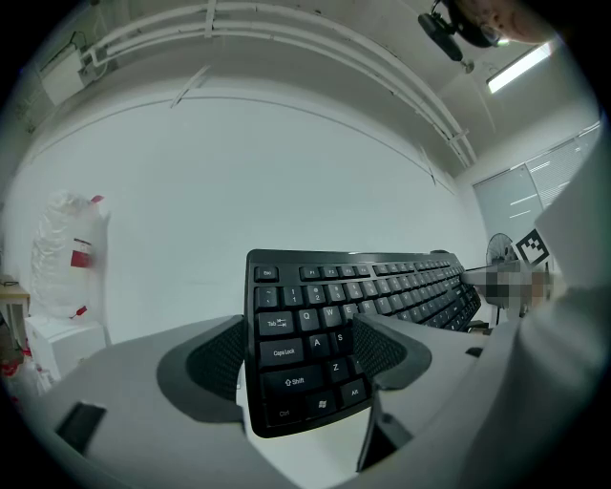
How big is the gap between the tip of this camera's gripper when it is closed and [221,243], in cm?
50.7

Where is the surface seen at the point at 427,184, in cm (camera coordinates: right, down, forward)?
(132.2, -65.3, 121.7)

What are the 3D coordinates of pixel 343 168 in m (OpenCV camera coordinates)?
(0.227, -0.455, 0.783)

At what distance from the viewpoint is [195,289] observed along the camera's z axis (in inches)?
17.11

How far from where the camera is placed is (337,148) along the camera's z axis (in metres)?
0.81

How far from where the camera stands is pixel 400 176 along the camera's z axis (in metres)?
1.01

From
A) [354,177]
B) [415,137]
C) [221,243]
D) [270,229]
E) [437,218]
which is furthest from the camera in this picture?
[415,137]

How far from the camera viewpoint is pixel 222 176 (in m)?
0.54

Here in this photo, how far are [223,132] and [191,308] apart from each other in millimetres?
831

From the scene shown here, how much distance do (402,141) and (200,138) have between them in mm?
2008

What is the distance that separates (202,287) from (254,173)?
521 mm

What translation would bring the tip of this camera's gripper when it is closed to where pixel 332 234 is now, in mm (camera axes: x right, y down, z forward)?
(122, -103, 556)

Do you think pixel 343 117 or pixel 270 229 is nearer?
pixel 270 229

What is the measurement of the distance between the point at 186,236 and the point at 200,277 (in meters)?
0.17

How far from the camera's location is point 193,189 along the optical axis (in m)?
0.49

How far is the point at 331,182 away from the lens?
728mm

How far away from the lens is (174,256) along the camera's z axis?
1.402 ft

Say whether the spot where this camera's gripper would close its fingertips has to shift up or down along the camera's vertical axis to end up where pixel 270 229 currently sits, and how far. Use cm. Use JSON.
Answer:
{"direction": "up", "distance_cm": 11.5}

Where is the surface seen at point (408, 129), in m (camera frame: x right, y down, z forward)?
(1.534, -1.724, 1.523)

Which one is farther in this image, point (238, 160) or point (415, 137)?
point (415, 137)

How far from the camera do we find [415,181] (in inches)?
43.77

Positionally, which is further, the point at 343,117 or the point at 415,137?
the point at 415,137

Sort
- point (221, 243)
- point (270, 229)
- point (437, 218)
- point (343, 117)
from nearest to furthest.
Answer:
point (221, 243) → point (270, 229) → point (343, 117) → point (437, 218)

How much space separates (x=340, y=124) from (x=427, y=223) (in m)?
1.09

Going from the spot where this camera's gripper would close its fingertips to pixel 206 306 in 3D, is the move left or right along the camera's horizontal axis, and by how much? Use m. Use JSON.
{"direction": "left", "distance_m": 0.362}

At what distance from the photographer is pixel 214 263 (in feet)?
1.56

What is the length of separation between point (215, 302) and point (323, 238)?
1.665ft
